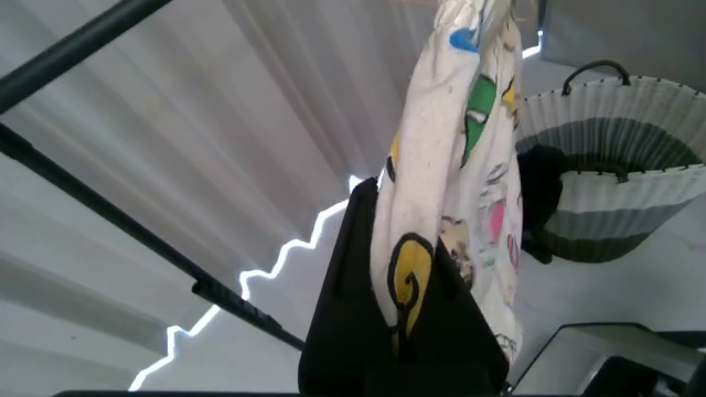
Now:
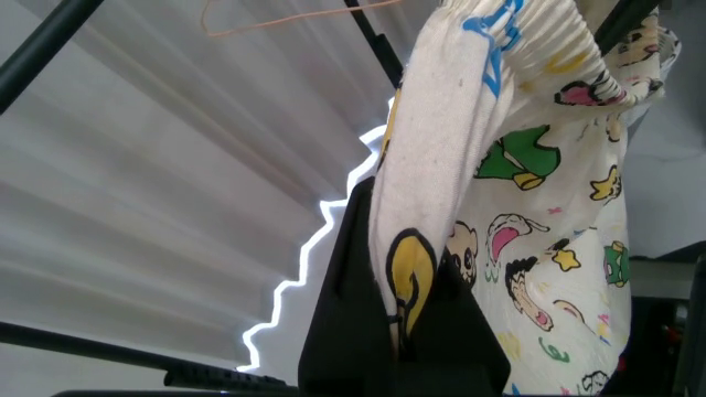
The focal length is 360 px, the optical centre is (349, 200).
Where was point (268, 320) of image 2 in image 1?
[268, 270]
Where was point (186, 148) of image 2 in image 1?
[255, 87]
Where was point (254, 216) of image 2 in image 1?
[290, 170]
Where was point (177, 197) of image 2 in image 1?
[230, 130]
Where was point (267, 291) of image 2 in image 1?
[277, 244]
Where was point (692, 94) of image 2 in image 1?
out of view
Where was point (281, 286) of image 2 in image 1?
[291, 243]
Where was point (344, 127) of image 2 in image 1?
[399, 116]
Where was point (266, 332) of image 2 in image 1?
[263, 279]
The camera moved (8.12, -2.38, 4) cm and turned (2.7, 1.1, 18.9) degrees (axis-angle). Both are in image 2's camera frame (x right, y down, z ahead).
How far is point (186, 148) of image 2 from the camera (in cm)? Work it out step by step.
In image 1: (255, 87)
Lens distortion: small
With the camera's turn undone = (255, 87) rotated by (-2.7, -1.1, -18.9) degrees = (220, 142)
Parallax in x = 220 - 186 = 34 px
Pixels from centre = 220 - 349 = -129 px
Depth = (focal length * move right - pixels from centre * move ahead) / parallax = (360 * 8.12 - (-129) * 4) / 34 = (2923.2 - (-516)) / 34 = 3439.2 / 34 = 101.2 cm
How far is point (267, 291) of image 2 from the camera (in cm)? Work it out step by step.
In image 1: (277, 244)
Lens distortion: small
With the camera's turn undone = (277, 244) rotated by (-2.7, -1.1, -18.9) degrees = (290, 284)
Parallax in x = 290 - 267 = 23 px
Pixels from centre = 290 - 349 = -59 px
Depth = (focal length * move right - pixels from centre * move ahead) / parallax = (360 * 8.12 - (-59) * 4) / 23 = (2923.2 - (-236)) / 23 = 3159.2 / 23 = 137.4 cm
